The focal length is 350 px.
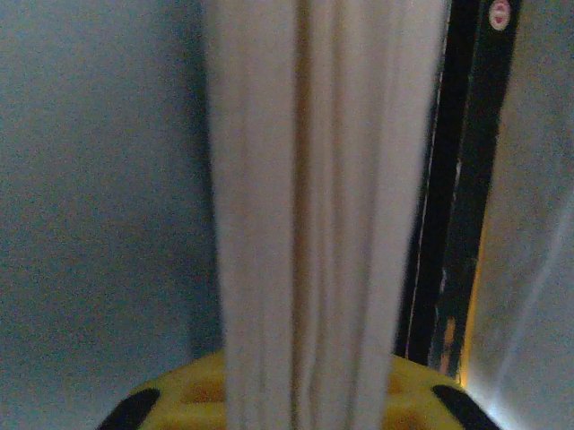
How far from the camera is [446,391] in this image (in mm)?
61

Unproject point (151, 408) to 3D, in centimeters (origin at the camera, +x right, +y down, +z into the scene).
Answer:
(-2.3, 3.3, 5.8)

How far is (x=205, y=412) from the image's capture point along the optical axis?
2.31 inches

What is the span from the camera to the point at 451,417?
0.054 m

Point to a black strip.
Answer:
[466,179]

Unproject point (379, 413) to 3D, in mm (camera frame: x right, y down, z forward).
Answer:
(15, 33, 58)

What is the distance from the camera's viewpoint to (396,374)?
6.9 centimetres

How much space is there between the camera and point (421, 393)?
0.061 m

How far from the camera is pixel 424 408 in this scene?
0.188ft

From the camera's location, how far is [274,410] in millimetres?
59

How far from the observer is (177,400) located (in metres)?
0.061
